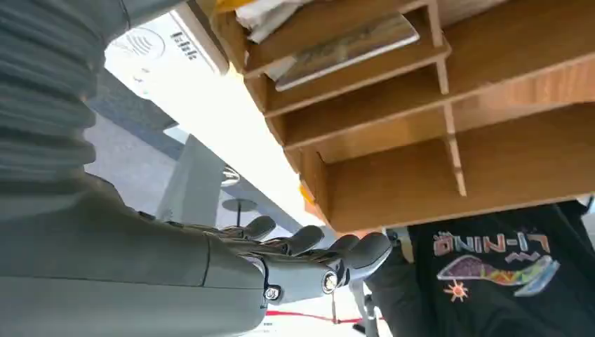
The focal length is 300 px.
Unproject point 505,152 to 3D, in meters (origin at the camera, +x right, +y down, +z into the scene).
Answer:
(0.125, -0.011, 0.181)

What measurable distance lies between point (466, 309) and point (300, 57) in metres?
0.643

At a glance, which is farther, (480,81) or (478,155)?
(478,155)

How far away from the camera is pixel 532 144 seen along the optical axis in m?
0.176

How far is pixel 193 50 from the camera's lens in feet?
0.651

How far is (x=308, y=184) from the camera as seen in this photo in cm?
19.7

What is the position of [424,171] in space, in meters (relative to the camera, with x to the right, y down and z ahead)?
(0.084, 0.001, 0.200)

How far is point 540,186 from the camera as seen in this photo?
6.52 inches

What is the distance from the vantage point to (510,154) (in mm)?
179

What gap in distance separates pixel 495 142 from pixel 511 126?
0.56 inches

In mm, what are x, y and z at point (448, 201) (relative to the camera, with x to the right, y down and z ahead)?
(93, 19, 185)

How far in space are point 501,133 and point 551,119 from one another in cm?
2.6

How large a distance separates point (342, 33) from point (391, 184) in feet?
0.367

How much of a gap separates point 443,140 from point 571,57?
0.282 ft

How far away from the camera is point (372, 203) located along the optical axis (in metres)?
0.209

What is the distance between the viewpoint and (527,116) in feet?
0.602

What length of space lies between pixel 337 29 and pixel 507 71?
0.253ft

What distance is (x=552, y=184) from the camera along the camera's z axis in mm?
163

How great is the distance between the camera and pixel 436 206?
0.188 m
